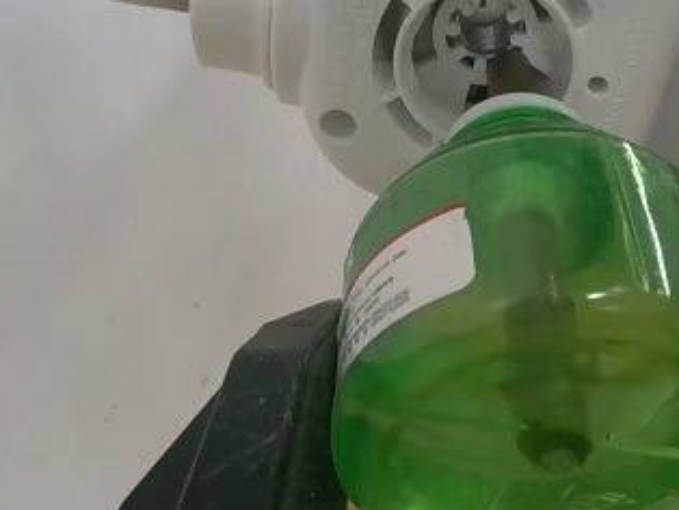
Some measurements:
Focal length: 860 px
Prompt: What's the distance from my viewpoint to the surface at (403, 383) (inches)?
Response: Its depth is about 2.8 in.

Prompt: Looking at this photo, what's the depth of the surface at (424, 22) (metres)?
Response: It's about 0.128 m away.

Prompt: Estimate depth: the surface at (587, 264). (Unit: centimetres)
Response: Approximately 6.8 cm.

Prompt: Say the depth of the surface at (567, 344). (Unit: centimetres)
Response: 6.8 cm from the camera.

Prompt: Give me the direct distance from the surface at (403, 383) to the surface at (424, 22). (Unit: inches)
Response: About 2.9 in.

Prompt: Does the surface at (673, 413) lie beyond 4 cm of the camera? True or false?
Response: true

